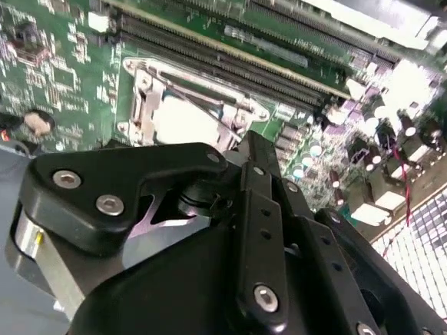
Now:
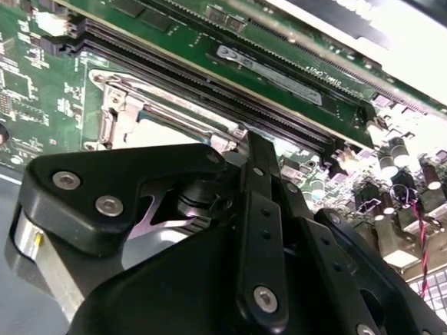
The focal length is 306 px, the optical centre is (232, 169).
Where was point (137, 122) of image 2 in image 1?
[162, 100]
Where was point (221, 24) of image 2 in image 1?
[225, 13]
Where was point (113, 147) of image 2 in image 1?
[142, 125]
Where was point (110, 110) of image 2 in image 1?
[140, 92]
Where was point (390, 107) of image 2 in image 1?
[365, 67]
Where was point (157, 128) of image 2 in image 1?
[178, 104]
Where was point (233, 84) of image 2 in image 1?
[238, 52]
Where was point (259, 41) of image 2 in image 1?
[255, 22]
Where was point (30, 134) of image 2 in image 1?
[72, 121]
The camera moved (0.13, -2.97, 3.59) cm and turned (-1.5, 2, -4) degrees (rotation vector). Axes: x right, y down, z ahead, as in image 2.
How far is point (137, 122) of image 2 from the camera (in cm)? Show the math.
In image 1: (162, 100)
Lens distortion: small
Corrected for the turn = (162, 100) rotated by (1.5, -2, 4) degrees = (156, 86)
Parallax in y = 86 - 122 = -36 px
Pixels from centre = 86 - 169 = -83 px
Depth = (focal length * move down - pixels from centre * move ahead) / parallax = (306 * (-2.97) - (-83) * 3.59) / (-36) = (-908.82 - (-297.97)) / (-36) = -610.85 / (-36) = 17.0 cm
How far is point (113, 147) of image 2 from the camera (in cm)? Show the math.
In image 1: (142, 125)
Lens distortion: small
Corrected for the turn = (142, 125) rotated by (1.5, -2, 4) degrees = (133, 110)
Parallax in y = 110 - 147 = -37 px
Pixels from centre = 110 - 169 = -59 px
Depth = (focal length * move down - pixels from centre * move ahead) / parallax = (306 * (-2.97) - (-59) * 3.59) / (-37) = (-908.82 - (-211.81)) / (-37) = -697.01 / (-37) = 18.8 cm
